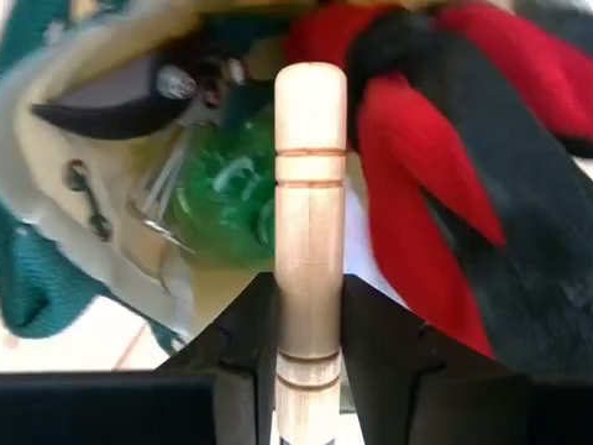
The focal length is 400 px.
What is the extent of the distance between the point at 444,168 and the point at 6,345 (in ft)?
0.900

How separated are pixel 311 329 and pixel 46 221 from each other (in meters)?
0.076

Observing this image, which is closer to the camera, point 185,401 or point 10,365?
point 185,401

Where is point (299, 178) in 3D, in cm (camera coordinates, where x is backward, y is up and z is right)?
(-9.2, 1.0, 0.1)

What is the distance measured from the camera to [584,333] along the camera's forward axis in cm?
9.6

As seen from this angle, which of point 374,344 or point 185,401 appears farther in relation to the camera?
point 374,344

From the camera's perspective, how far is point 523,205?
98mm

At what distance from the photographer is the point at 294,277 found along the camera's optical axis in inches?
3.63

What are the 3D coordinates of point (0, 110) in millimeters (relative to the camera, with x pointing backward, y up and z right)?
(-104, 31, -81)

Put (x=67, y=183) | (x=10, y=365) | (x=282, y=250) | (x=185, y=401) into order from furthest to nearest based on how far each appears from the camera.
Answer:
1. (x=10, y=365)
2. (x=67, y=183)
3. (x=282, y=250)
4. (x=185, y=401)

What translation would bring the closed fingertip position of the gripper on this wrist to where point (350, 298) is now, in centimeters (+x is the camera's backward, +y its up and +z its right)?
(2.0, 0.3, 0.8)

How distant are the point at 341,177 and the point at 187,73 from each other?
83 millimetres

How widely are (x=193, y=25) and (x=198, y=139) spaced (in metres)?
0.041

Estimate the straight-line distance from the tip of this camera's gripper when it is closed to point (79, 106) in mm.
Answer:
93

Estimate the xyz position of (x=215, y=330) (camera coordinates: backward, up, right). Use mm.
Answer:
(-73, -20, -15)

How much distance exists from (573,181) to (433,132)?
33 mm

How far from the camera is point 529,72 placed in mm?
105

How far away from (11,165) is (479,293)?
0.415 ft

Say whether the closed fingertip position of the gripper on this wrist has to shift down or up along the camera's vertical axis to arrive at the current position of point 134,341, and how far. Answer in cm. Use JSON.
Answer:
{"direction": "down", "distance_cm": 6.3}

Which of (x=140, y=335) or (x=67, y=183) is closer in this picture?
(x=67, y=183)

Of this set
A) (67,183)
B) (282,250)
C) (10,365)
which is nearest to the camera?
(282,250)

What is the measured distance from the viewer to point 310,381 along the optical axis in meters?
0.094

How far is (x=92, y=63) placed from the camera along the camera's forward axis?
12.5 cm

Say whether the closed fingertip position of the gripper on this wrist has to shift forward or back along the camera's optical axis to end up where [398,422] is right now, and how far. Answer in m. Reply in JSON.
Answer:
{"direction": "back", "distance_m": 0.045}

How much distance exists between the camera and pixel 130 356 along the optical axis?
10.81 inches

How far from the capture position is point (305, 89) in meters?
0.087

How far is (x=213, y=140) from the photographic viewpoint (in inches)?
6.32
